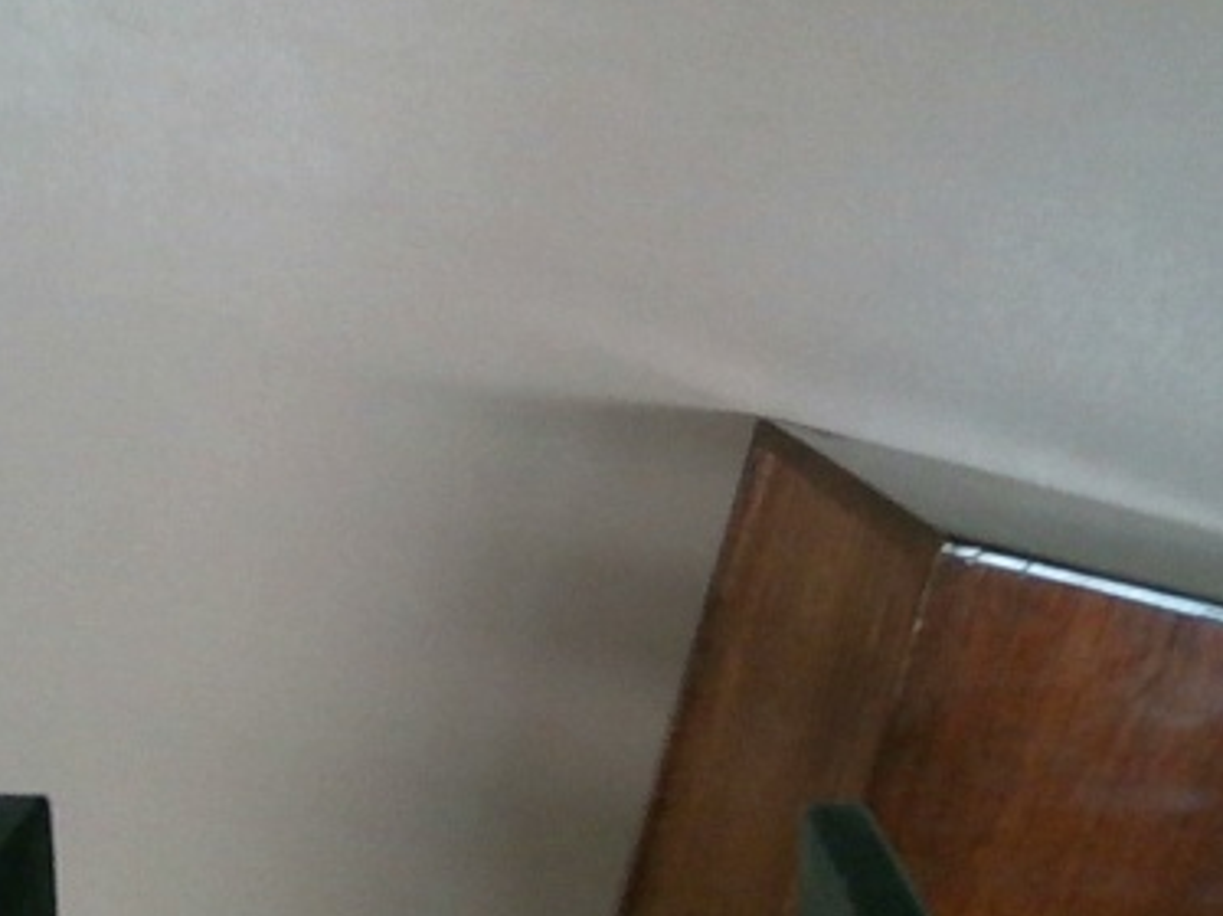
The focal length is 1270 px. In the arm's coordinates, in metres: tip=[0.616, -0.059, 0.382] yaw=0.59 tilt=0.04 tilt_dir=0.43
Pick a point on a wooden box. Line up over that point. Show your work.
Wooden box: pixel (1084, 829)
Spot straight below the gripper: (443, 446)
Error right in the picture ≈ 0.181 m
Error up in the picture ≈ -0.085 m
Picture right, in the arm's axes = (cos(yaw), sin(yaw)) = (cos(0.59), sin(0.59)) = (0.831, 0.556)
Picture up, in the arm's axes = (-sin(yaw), cos(yaw)) = (-0.556, 0.831)
Move = error right × picture right + error up × picture up = 0.181 × (0.831, 0.556) + (-0.085) × (-0.556, 0.831) = (0.198, 0.030) m
New position = tip + move = (0.616, -0.059) + (0.198, 0.030) = (0.814, -0.029) m
Distance to move = √(0.198² + 0.030²) = 0.200 m
Lined up before moving (within 0.02 m)? 0.200 ≥ 0.02, so no
